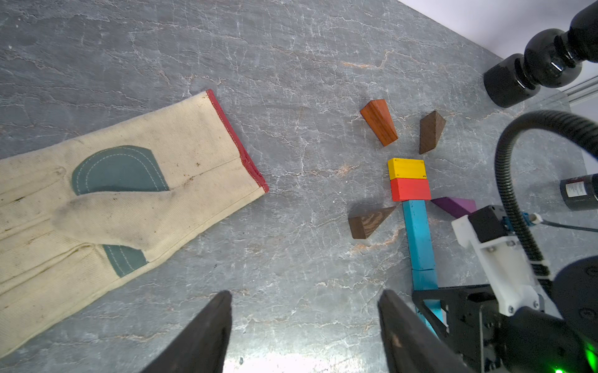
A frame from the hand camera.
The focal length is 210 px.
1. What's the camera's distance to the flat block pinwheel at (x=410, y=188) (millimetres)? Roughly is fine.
306
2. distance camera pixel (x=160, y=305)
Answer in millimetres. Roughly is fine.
198
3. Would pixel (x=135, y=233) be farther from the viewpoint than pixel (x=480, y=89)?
No.
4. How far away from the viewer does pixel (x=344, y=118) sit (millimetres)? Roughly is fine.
314
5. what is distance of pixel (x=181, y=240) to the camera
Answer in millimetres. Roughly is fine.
203
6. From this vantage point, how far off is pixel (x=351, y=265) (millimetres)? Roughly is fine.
267
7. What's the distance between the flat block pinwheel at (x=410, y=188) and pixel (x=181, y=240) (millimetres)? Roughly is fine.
296
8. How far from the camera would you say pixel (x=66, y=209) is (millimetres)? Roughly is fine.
168
